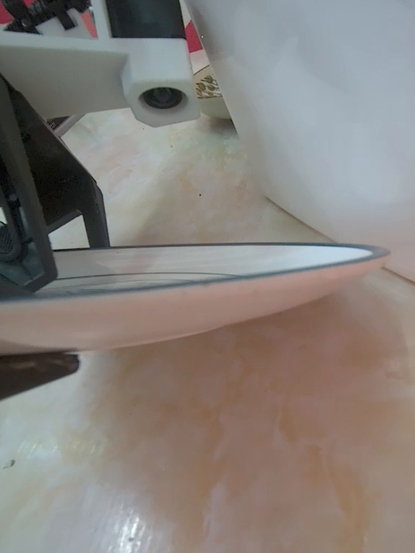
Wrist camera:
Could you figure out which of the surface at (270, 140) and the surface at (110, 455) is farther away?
The surface at (270, 140)
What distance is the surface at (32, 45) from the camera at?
7.0in
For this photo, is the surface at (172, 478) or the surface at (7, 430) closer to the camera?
The surface at (172, 478)
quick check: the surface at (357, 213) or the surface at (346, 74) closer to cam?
The surface at (346, 74)
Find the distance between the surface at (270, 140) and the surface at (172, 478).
6.1in
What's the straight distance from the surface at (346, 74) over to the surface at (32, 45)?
4.9in
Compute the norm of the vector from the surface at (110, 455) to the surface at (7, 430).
2.4in
